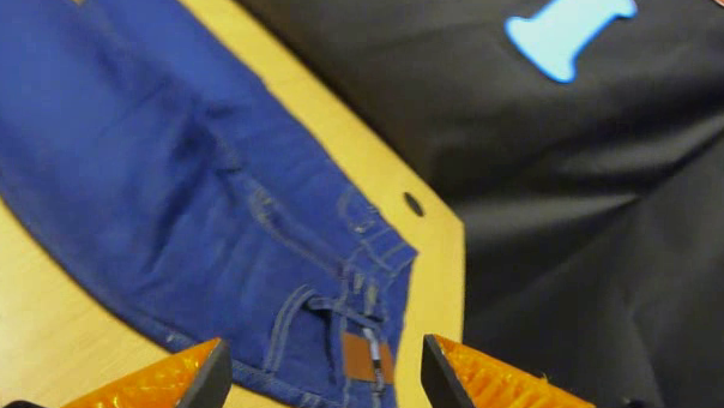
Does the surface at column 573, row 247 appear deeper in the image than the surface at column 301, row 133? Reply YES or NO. YES
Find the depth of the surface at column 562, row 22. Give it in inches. around 20.7 in
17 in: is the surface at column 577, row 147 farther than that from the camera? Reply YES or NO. YES
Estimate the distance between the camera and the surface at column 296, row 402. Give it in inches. around 8.6 in
